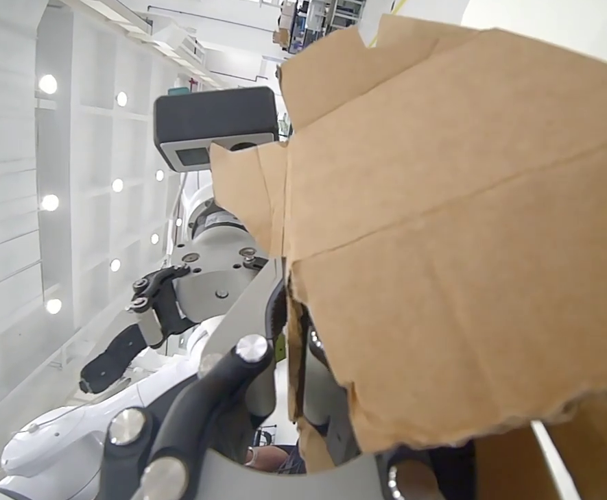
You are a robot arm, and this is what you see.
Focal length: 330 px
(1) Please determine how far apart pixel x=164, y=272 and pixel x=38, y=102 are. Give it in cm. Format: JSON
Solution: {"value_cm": 578.5}
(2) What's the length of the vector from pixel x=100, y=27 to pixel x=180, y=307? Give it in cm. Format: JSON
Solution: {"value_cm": 652.3}
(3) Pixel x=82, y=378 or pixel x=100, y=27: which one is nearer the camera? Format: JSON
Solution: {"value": "pixel x=82, y=378"}
